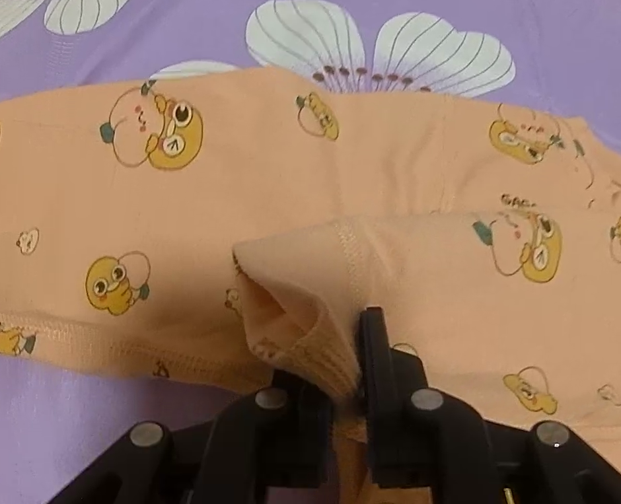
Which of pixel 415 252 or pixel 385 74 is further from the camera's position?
pixel 385 74

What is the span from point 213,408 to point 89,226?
0.081 meters

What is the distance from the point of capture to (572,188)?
0.587ft

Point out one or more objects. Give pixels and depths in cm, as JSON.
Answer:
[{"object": "small orange long-sleeved shirt", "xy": [139, 197], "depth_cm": 14.7}, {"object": "sleeve", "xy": [415, 250], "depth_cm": 14.4}, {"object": "ribbed cuff", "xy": [314, 355], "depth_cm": 8.8}]

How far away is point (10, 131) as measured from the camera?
14.9 centimetres

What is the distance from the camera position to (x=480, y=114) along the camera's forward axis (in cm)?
19.0

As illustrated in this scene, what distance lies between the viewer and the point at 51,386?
11.7 centimetres

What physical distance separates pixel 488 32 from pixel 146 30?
0.227 metres

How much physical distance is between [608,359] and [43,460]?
23.0cm

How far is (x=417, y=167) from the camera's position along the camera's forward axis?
170 mm

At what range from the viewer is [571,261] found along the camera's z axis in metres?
0.160

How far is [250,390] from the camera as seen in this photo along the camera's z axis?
4.88 inches

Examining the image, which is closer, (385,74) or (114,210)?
(114,210)

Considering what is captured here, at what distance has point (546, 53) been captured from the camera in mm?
238

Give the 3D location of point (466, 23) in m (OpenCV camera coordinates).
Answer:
(0.106, -0.159, 0.236)

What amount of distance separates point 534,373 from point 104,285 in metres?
0.162

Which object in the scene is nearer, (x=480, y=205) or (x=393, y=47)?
(x=480, y=205)

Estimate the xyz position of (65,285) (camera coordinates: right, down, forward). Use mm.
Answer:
(-89, 13, 127)
